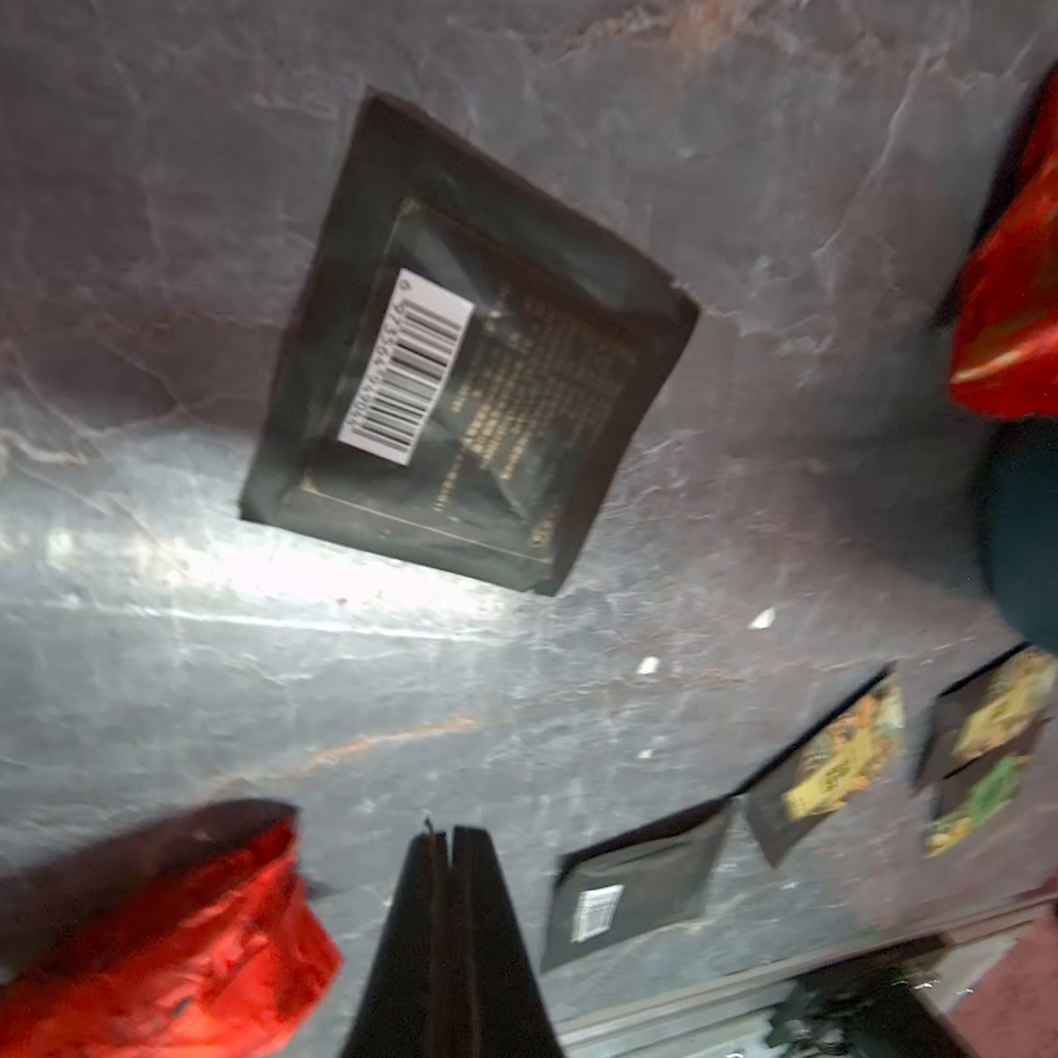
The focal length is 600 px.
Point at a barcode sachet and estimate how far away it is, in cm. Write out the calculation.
Pixel: (424, 324)
Opposite edges: (371, 355), (445, 382)
Apparent size = sqrt((445 - 371)^2 + (382 - 355)^2) = 79 px
Real size: about 1.7 cm
Distance from the camera = focal length * real size / apparent size = 600 * 1.7 / 79 = 12.9 cm
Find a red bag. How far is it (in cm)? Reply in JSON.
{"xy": [206, 967], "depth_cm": 14.5}
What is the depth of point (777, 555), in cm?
19.8
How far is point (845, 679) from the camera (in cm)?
25.3
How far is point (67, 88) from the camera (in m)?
0.089
